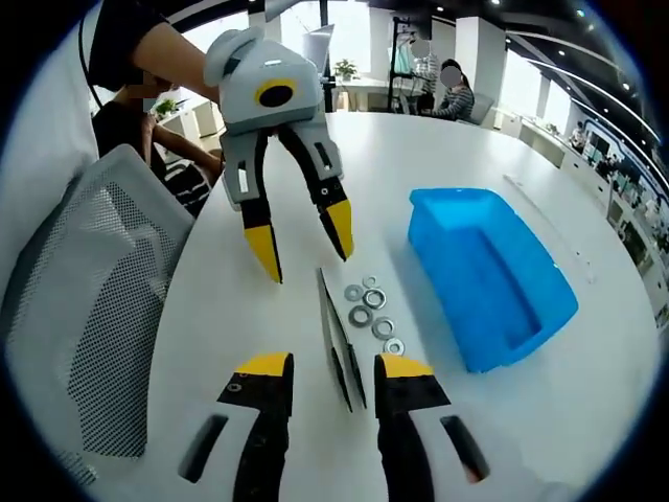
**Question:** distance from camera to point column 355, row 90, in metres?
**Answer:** Roughly 1.741 metres.

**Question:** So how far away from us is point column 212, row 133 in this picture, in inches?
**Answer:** Roughly 120.8 inches.

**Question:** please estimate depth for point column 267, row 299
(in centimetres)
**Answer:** Roughly 17.7 centimetres.

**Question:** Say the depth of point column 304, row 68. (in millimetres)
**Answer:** Roughly 102 millimetres.

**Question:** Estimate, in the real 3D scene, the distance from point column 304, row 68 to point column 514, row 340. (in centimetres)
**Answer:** Roughly 26.5 centimetres.

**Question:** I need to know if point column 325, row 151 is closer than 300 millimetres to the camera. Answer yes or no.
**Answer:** Yes.

